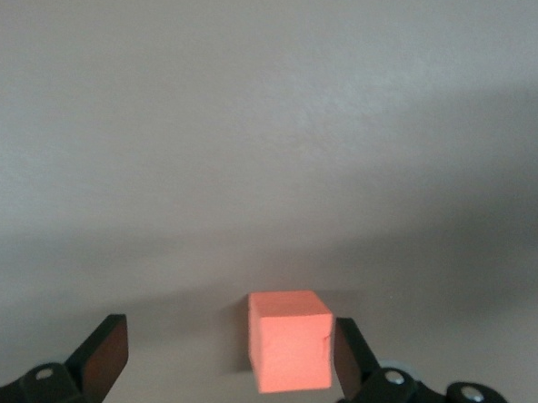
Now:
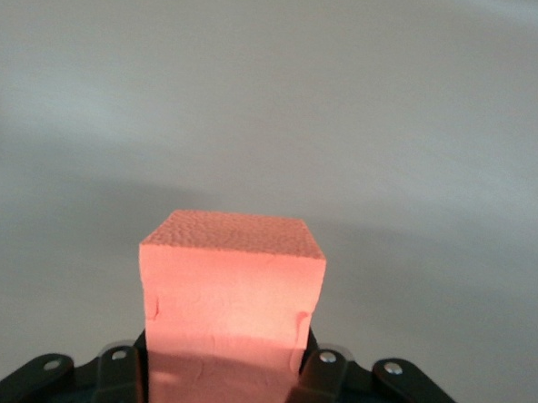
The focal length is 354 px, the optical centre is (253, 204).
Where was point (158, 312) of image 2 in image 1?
moved
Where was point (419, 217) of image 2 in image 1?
[98, 45]
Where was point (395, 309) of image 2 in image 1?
[120, 152]
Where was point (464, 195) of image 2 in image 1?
[134, 6]
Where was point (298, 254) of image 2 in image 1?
moved
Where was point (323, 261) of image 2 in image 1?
moved
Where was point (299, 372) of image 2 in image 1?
on the gripper
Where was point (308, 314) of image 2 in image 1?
moved
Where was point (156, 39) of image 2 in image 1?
out of view
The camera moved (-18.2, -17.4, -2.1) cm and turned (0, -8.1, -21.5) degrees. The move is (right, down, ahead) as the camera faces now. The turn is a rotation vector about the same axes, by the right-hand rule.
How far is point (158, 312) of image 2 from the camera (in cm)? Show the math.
Match in image 1: it moved, so can't triangulate
Depth by eye ~ 11.4 cm
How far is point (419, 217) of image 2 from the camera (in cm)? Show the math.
Match in image 1: (98, 45)
Lens distortion: small
Corrected for the turn = (98, 45) rotated by (0, 8.1, 21.5) degrees = (218, 16)
Parallax in x = 218 - 419 = -201 px
Pixels from centre = 218 - 253 = -35 px
Depth = (focal length * move right - pixels from centre * move ahead) / parallax = (354 * (-18.2) - (-35) * (-2.1)) / (-201) = (-6442.8 - 73.5) / (-201) = -6516.3 / (-201) = 32.4 cm
